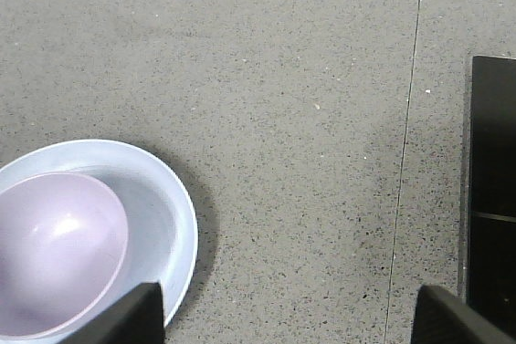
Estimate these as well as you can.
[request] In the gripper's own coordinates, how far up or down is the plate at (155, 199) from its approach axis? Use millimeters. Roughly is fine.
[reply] Down by 72 millimetres.
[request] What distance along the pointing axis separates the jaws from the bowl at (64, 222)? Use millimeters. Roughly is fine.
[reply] Around 273 millimetres.
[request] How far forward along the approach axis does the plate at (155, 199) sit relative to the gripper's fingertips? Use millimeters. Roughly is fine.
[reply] Around 283 millimetres.
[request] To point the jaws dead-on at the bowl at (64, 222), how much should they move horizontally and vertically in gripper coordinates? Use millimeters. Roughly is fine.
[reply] Left by 200 millimetres; down by 90 millimetres.
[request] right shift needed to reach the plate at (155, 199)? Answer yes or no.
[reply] No.
